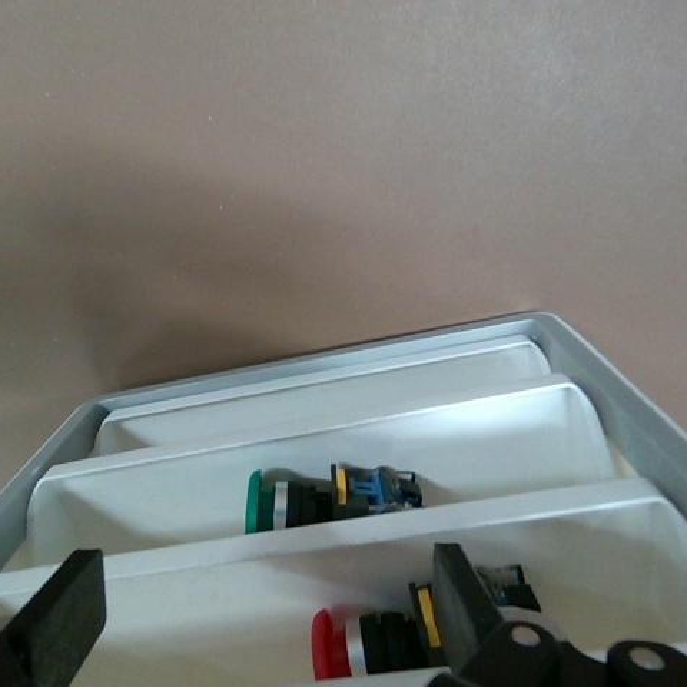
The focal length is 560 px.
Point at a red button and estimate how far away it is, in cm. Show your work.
Position in the image: (337, 646)
Edges: (313, 645), (347, 641)
Span in the image = sqrt((347 - 313)^2 + (645 - 641)^2) = 34 px
Actual span ≈ 1.2 cm
Depth = focal length * actual span / span in the image = 560 * 1.2 / 34 = 19.8 cm
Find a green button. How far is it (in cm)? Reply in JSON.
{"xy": [266, 503], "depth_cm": 24.1}
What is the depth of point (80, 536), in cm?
26.5
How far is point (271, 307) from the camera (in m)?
0.321
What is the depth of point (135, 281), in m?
0.322
